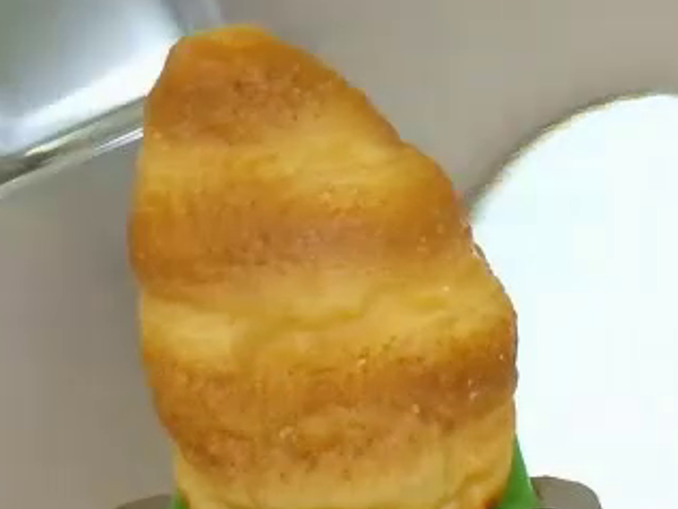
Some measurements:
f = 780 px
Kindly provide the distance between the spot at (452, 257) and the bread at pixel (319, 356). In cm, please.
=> 2.3 cm
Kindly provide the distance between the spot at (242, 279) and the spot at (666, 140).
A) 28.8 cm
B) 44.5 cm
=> A) 28.8 cm
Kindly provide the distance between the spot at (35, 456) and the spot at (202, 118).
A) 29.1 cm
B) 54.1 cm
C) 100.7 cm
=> A) 29.1 cm
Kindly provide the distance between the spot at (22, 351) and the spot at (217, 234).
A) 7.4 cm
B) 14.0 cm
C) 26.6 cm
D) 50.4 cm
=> C) 26.6 cm
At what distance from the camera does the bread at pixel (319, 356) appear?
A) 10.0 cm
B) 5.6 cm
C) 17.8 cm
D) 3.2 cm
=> A) 10.0 cm
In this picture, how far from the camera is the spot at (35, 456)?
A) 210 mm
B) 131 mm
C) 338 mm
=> C) 338 mm
